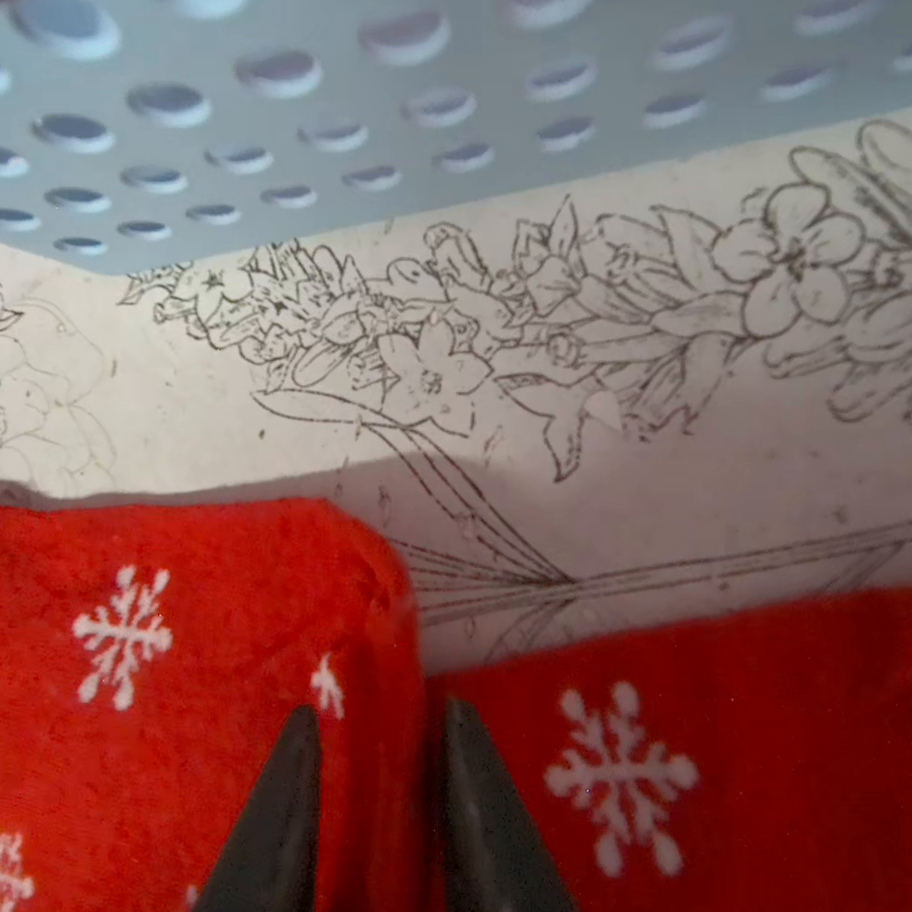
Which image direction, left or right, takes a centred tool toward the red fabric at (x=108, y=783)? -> left
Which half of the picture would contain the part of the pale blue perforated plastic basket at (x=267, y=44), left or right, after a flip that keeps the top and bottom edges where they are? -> right
